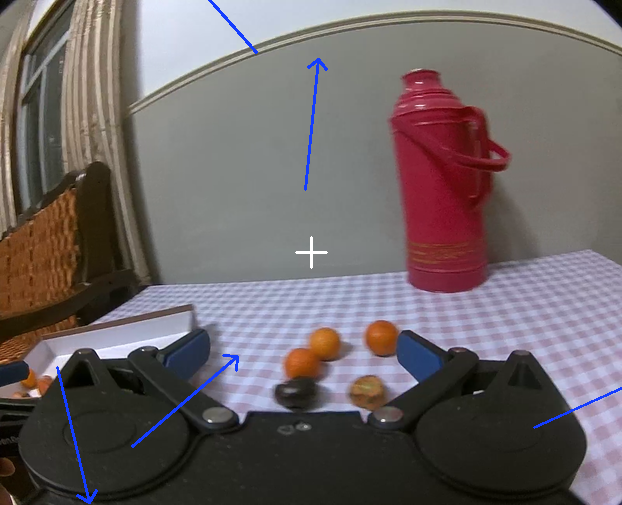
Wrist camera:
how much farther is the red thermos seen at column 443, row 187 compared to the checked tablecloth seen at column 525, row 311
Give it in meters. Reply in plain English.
0.076 m.
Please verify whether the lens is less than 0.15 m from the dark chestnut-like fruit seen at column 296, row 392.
no
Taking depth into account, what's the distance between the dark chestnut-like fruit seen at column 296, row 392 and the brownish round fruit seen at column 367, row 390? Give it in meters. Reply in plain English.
roughly 0.061 m
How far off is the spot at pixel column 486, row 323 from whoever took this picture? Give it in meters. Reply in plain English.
Its depth is about 0.315 m.
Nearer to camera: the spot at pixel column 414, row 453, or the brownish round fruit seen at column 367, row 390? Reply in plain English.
the spot at pixel column 414, row 453
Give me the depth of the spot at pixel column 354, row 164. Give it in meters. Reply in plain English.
Its depth is about 0.558 m.
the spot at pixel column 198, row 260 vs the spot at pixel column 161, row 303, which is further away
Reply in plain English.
The spot at pixel column 198, row 260 is further away.
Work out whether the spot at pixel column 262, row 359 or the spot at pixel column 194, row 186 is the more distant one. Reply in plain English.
The spot at pixel column 194, row 186 sits farther back.
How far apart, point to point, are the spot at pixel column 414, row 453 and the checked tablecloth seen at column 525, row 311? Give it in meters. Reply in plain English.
0.387 m or so.
